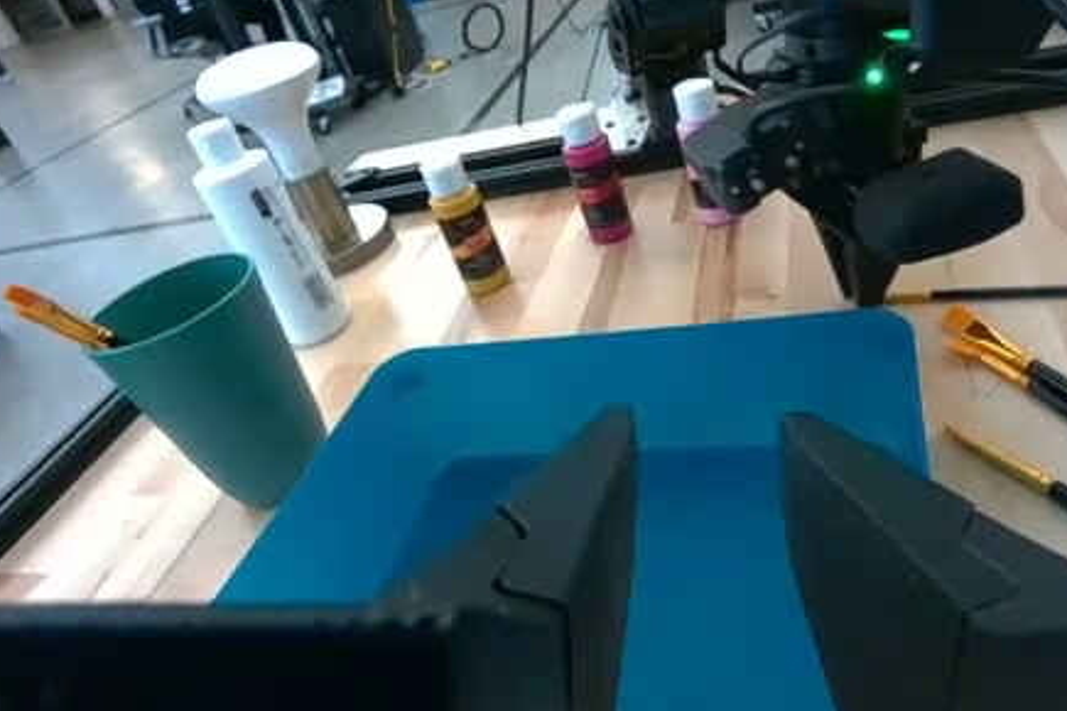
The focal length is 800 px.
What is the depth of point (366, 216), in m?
0.70
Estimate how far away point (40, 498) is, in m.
0.48
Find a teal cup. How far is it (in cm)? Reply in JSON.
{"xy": [204, 368], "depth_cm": 36.7}
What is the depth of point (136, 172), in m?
4.28
